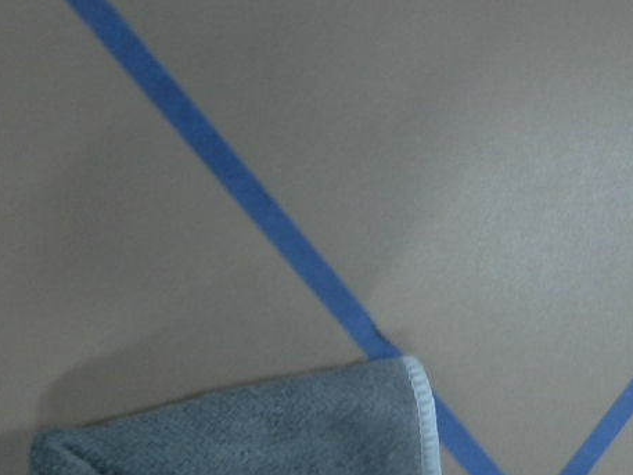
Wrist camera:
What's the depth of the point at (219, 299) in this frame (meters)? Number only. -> 0.211
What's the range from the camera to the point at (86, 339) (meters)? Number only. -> 0.200
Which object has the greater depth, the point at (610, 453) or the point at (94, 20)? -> point at (610, 453)
